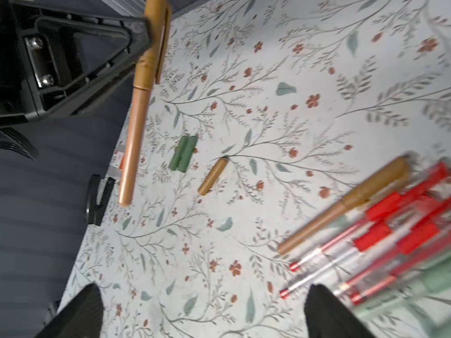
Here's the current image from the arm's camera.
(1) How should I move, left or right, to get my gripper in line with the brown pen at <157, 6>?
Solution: left
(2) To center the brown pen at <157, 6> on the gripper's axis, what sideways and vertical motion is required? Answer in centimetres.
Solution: 3.1 to the left, 8.7 up
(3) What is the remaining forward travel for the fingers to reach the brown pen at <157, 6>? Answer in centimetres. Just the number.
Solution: 10.8
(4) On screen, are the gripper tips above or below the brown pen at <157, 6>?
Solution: below
